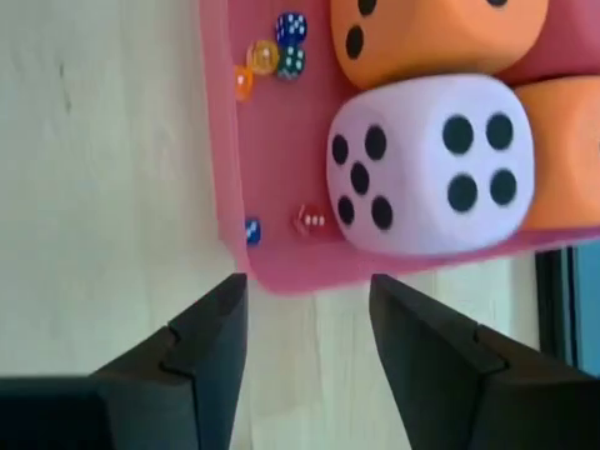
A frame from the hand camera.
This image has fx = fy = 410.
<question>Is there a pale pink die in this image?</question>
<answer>yes</answer>
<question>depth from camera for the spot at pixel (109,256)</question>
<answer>about 198 mm</answer>
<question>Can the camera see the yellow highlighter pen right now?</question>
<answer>no</answer>
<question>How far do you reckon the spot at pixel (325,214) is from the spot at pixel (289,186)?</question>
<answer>about 29 mm</answer>
